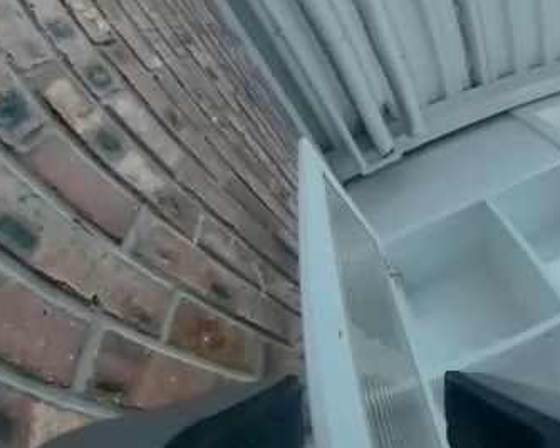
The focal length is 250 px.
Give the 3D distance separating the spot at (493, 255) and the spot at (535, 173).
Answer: 23.1 centimeters
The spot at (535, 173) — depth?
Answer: 37.3 centimeters
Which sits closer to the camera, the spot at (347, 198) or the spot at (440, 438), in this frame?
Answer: the spot at (440, 438)
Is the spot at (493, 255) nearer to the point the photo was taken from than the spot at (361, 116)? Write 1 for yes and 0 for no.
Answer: 1
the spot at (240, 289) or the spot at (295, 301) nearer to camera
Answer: the spot at (240, 289)
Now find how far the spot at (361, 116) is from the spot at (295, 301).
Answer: 78.9 centimeters
